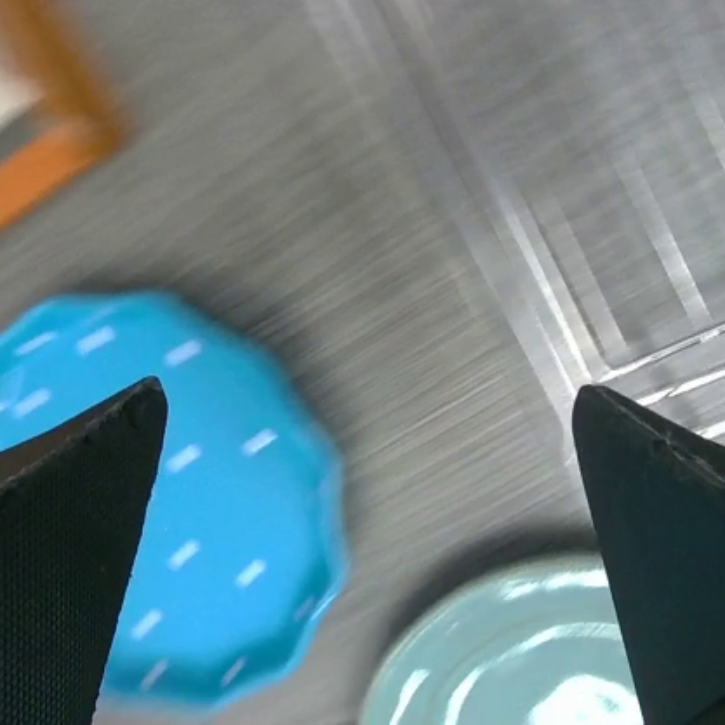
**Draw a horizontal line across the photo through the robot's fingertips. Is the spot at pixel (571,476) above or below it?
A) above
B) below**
B) below

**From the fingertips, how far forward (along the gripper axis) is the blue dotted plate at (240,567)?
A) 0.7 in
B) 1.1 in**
B) 1.1 in

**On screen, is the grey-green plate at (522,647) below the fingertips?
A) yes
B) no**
A) yes

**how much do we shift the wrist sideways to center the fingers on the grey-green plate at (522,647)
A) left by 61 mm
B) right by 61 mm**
B) right by 61 mm

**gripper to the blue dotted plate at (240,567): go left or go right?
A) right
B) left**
B) left

